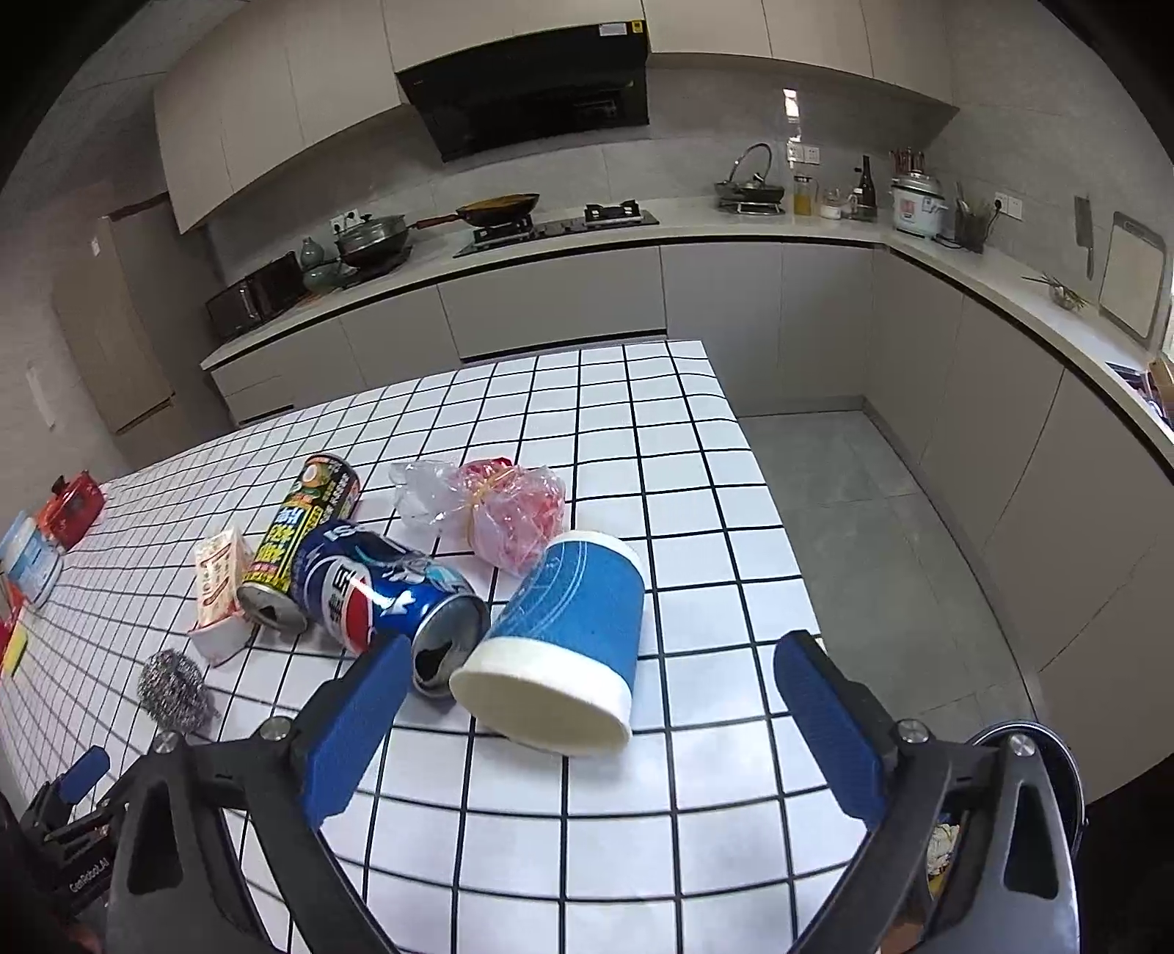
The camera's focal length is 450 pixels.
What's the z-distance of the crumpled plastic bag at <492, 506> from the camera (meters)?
Estimated at 0.238 m.
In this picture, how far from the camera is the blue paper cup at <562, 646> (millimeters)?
About 156 mm.
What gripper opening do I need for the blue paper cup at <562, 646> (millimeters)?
Best guess: 60 mm.
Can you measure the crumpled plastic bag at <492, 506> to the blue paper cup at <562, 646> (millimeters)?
Looks like 104 mm.
